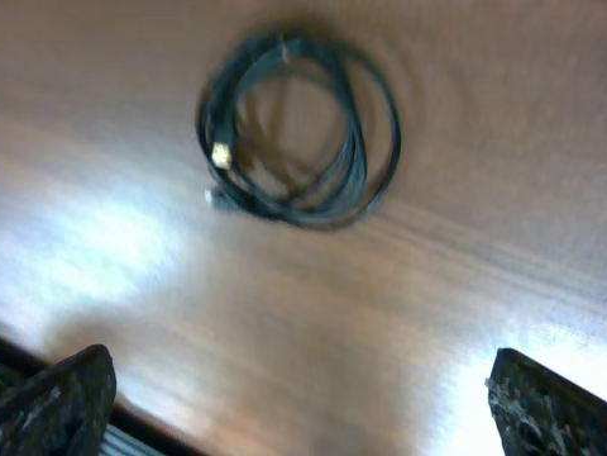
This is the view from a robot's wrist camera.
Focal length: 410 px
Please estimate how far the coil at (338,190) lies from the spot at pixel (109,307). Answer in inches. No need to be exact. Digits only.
12
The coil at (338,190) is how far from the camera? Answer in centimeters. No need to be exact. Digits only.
32
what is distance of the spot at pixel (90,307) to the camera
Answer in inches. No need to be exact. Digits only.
18
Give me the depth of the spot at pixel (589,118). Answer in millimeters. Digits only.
254
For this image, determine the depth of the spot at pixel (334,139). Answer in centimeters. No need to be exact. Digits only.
31
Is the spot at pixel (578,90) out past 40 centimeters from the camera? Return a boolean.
false
